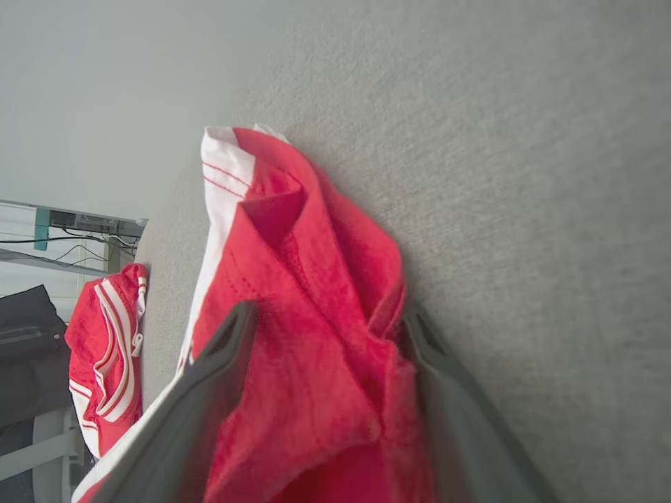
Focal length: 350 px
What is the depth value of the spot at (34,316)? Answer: Maybe 101.2 centimeters.
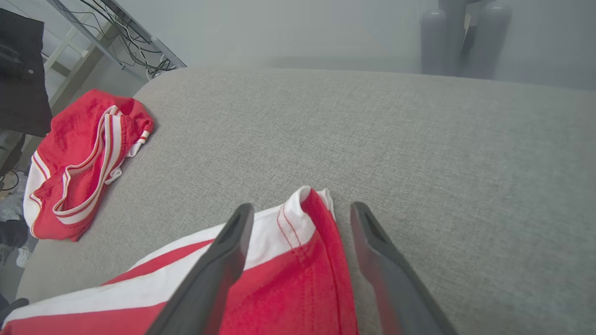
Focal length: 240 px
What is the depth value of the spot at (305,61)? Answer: Maybe 61.5 centimeters.
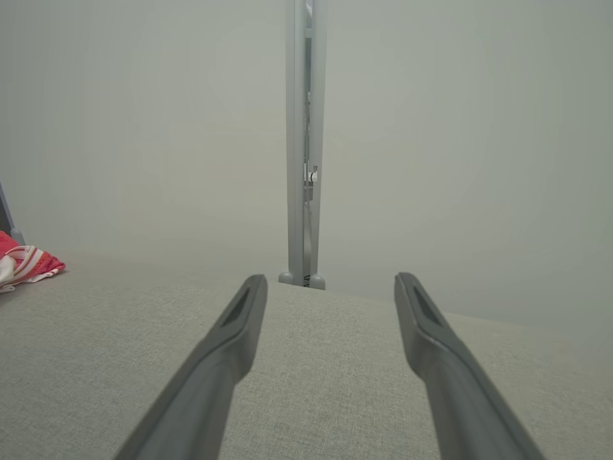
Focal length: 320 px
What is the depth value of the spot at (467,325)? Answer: Maybe 36.3 centimeters.
